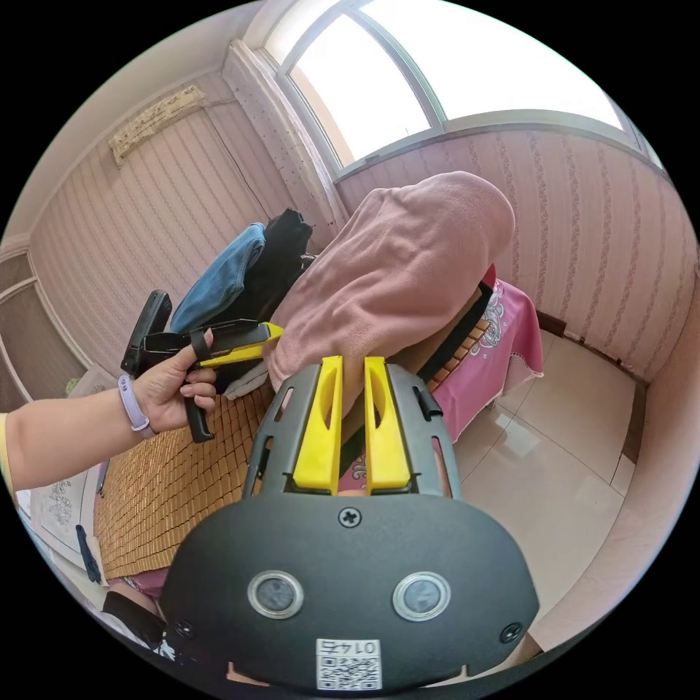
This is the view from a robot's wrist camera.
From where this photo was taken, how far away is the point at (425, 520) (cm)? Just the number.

4.1

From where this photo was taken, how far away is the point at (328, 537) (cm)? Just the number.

3.9

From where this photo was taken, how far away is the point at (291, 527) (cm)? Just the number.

4.1

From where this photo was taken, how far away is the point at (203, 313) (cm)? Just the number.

29.3

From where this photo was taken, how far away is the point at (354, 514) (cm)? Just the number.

4.5

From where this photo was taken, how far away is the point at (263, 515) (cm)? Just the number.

4.3

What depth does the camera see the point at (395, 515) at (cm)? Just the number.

4.3

